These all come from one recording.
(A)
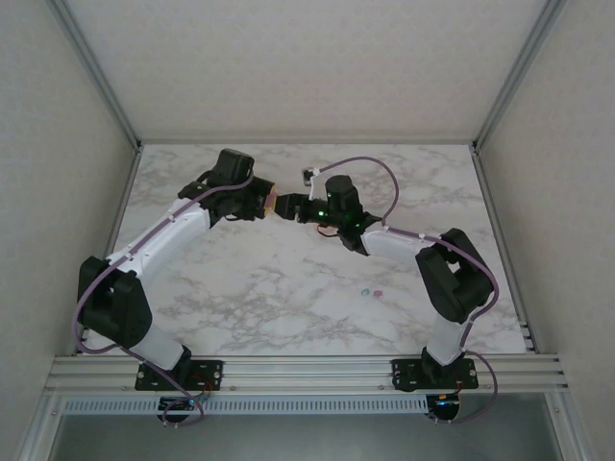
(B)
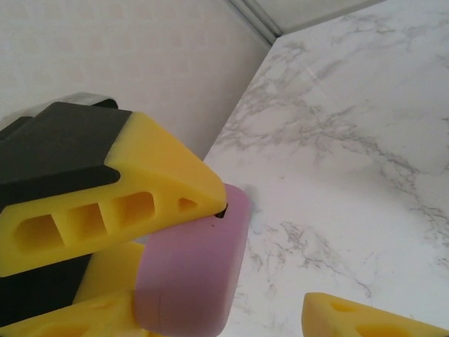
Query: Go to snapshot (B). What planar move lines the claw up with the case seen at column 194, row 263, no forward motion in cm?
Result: Left: 0.8 cm, up: 1.8 cm
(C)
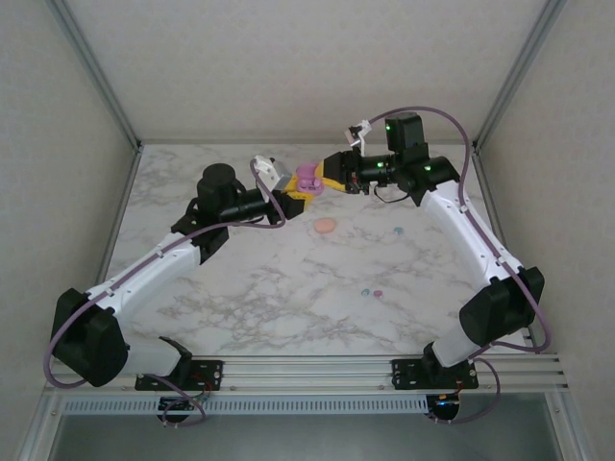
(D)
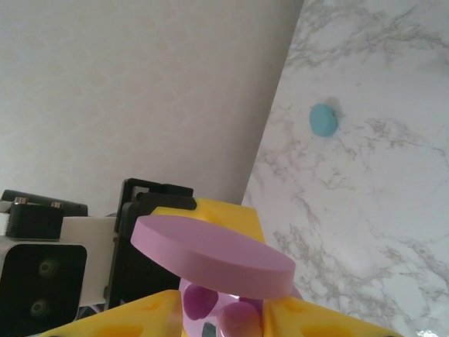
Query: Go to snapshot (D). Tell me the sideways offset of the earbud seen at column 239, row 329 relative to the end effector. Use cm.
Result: Right: 0.5 cm
